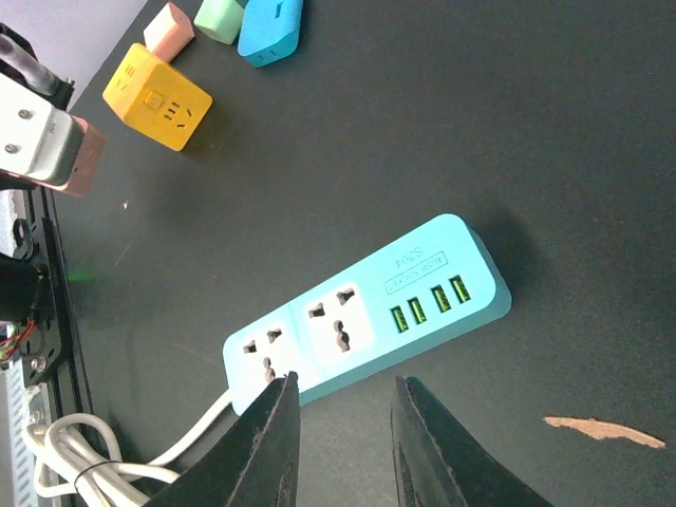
Input: To tap the plug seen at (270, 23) on the edge nearest to the gripper, which edge should the gripper aim for, left or right as seen by the camera?
Output: right
Input: Is nudging the plug to the left in the camera frame the way to close the gap between it and the gripper?
Output: no
Input: From the camera's perspective, if the gripper moves sideways to knock the pink socket block seen at (170, 32) aside, is the gripper side closest to the pink socket block seen at (170, 32) its right or left?
Output: left
